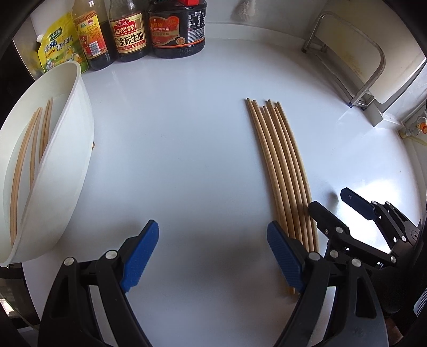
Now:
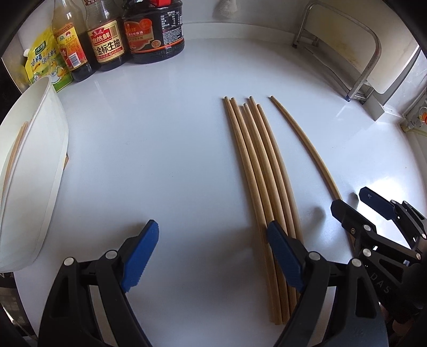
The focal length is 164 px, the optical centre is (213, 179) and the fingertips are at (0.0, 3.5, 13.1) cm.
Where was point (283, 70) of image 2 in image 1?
[294, 76]
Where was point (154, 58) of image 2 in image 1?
[176, 54]
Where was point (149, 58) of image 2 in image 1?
[171, 53]
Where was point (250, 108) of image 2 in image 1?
[269, 110]
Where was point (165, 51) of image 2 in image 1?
[188, 48]
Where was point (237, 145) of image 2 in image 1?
[260, 144]
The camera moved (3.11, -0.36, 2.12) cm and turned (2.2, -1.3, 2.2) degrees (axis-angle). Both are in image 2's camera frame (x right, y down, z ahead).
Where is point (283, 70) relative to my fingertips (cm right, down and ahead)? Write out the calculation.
Match in image 1: (294, 76)
Lens distortion: too large to triangulate
Estimated depth ≈ 21.8 cm
Right of the camera ≈ 12.1 cm
Down from the camera ≈ -18.7 cm
From the fingertips = (right, down, depth) − fingertips = (12.1, -18.7, 21.8) − (0.0, 3.5, 13.1) = (12.1, -22.2, 8.7) cm
Between the fingers? no
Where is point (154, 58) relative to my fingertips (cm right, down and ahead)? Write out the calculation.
Match in image 1: (176, 54)
Lens distortion: too large to triangulate
Estimated depth ≈ 20.2 cm
Right of the camera ≈ -9.6 cm
Down from the camera ≈ -19.7 cm
From the fingertips = (right, down, depth) − fingertips = (-9.6, -19.7, 20.2) − (0.0, 3.5, 13.1) = (-9.6, -23.2, 7.1) cm
Between the fingers? no
